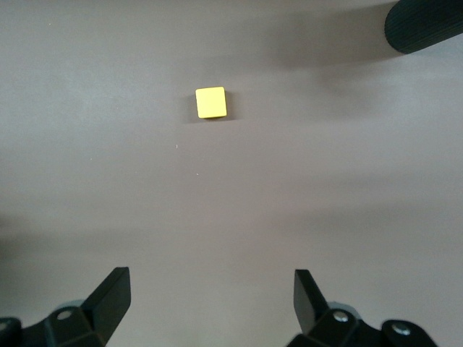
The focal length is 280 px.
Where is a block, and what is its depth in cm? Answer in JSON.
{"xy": [210, 102], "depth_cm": 48.9}
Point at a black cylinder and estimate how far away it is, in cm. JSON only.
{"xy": [426, 25], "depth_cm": 40.5}
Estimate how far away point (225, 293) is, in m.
0.61
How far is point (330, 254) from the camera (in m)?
0.59
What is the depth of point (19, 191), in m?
0.56
